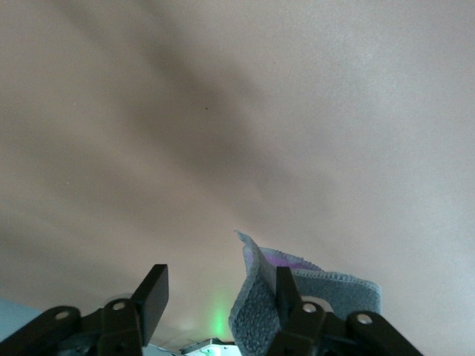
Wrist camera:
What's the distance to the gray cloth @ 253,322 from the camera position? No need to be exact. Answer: Depth: 0.17 meters.
